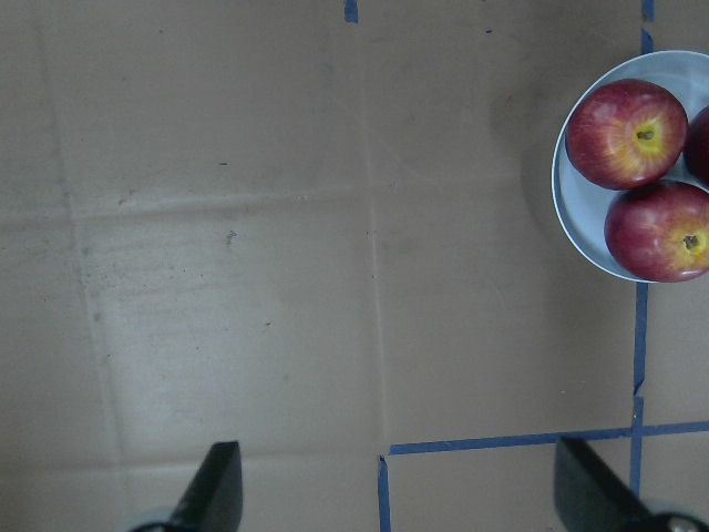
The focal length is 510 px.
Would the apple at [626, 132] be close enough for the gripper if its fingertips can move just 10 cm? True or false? false
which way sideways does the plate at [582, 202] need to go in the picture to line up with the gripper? left
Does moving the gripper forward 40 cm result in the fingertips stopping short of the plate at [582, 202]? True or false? false
